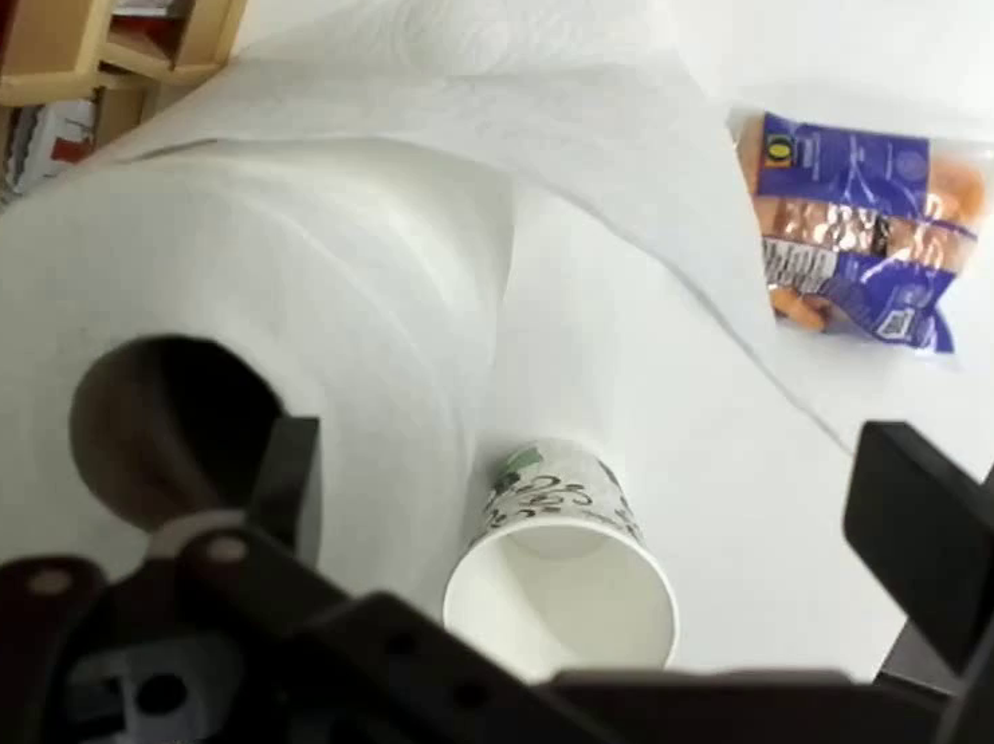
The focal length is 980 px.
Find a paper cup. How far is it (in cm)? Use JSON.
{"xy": [556, 582], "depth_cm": 45.9}
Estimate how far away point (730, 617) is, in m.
0.482
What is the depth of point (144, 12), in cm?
40.4
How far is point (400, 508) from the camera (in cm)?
17.6
